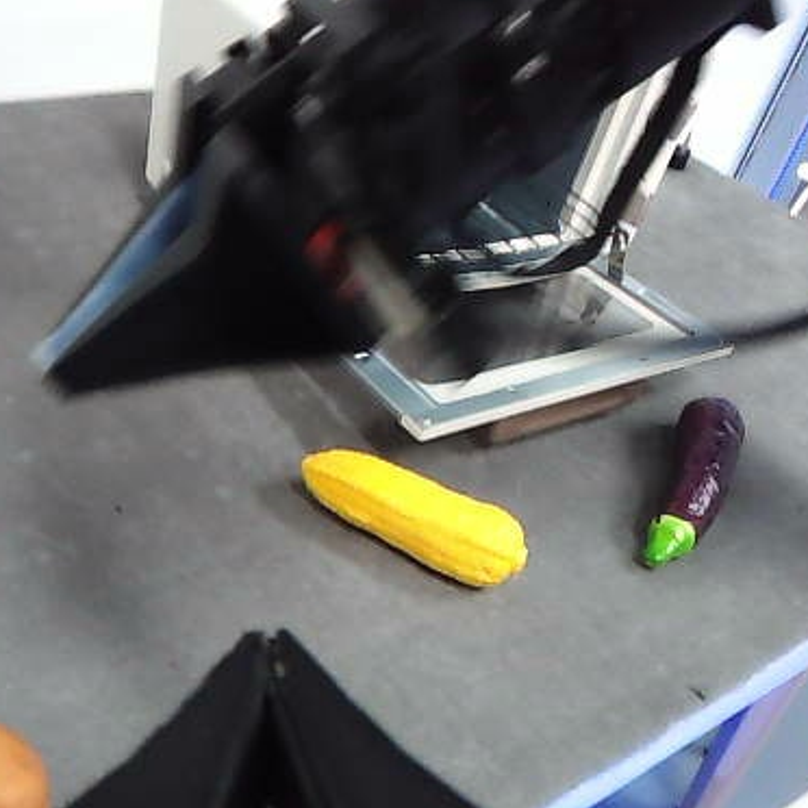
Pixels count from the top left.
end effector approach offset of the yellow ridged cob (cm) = 38.0
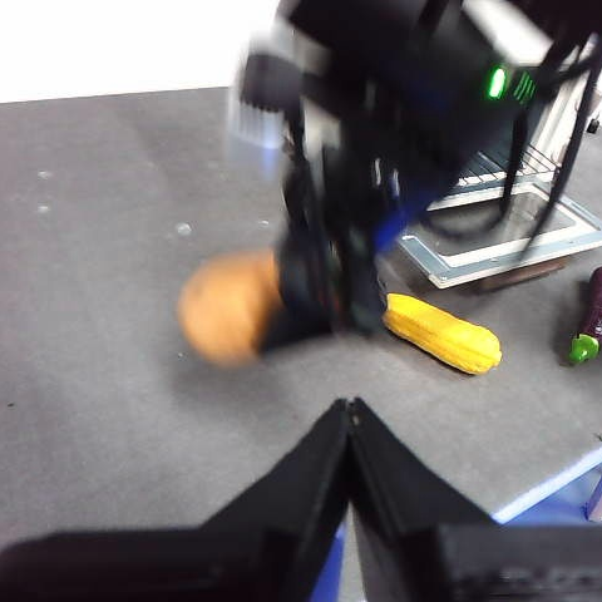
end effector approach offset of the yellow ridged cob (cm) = 37.5
